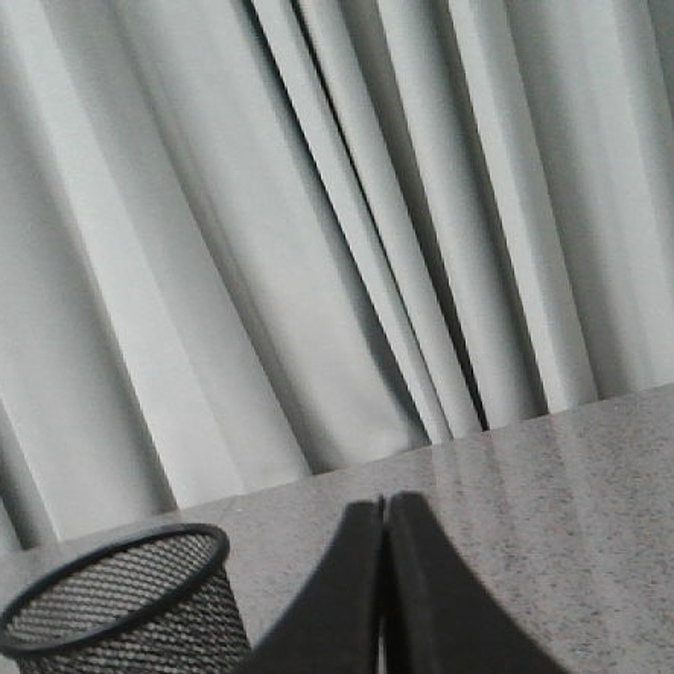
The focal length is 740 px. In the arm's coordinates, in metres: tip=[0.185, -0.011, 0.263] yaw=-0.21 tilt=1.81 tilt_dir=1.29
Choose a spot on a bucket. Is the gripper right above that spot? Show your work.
Bucket: at (127, 627)
Going straight down, the gripper lands: below the picture
Error right in the picture ≈ -0.109 m
Error up in the picture ≈ 0.131 m
Picture right, in the arm's axes = (cos(yaw), sin(yaw)) = (cos(-0.21), sin(-0.21)) = (0.978, -0.208)
Picture up, in the arm's axes = (-sin(yaw), cos(yaw)) = (0.208, 0.978)
Move = error right × picture right + error up × picture up = -0.109 × (0.978, -0.208) + 0.131 × (0.208, 0.978) = (-0.079, 0.151) m
New position = tip + move = (0.185, -0.011) + (-0.079, 0.151) = (0.106, 0.140) m
Distance to move = √((-0.079)² + 0.151²) = 0.170 m
Lined up (within 0.02 m)? 0.170 ≥ 0.02, so no
